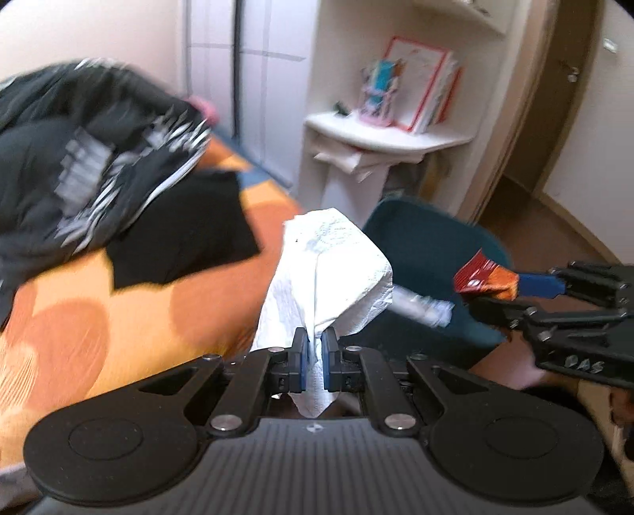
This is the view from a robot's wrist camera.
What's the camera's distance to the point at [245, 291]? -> 37.0 centimetres
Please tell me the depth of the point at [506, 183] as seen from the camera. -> 166.0 centimetres
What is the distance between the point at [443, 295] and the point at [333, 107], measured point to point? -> 59.3 centimetres
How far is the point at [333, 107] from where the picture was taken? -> 76.3 centimetres
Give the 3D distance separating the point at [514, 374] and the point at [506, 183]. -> 145.2 centimetres
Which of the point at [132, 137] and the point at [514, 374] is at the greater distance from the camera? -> the point at [514, 374]
